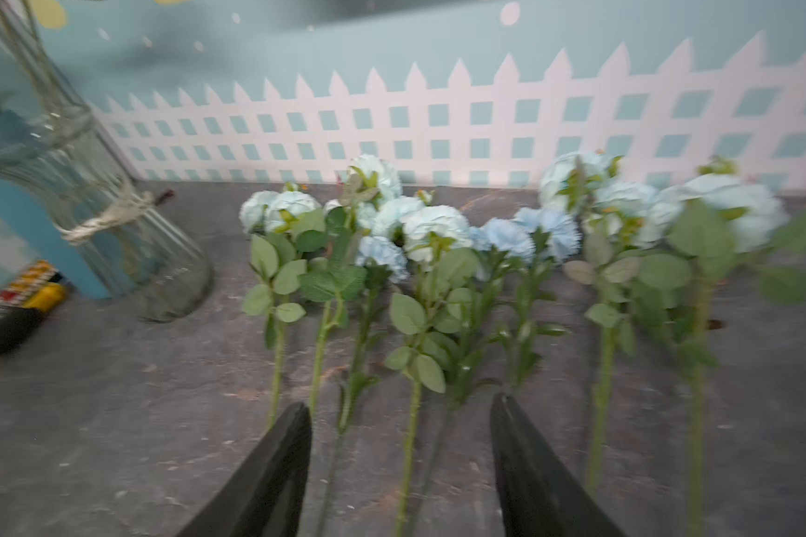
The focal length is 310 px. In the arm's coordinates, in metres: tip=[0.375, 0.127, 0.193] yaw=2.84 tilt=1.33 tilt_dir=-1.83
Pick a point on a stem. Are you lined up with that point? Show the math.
Stem: pixel (608, 344)
Spot straight below the gripper: below the image
Gap right in the image: about 0.155 m
Gap up in the image: about 0.111 m
Image right, in the arm's axes = (cos(yaw), sin(yaw)) = (cos(2.84), sin(2.84)) = (-0.955, 0.297)
Image up, in the arm's axes = (-sin(yaw), cos(yaw)) = (-0.297, -0.955)
Move = gap right * image right + gap up * image up = 0.155 * (-0.955, 0.297) + 0.111 * (-0.297, -0.955) = (-0.181, -0.060) m
Target = tip + move = (0.375, 0.127) + (-0.181, -0.060) = (0.194, 0.067) m
Distance to move = sqrt((-0.181)^2 + (-0.060)^2) = 0.191 m
Lined up (within 0.02 m)? 0.191 >= 0.02, so no
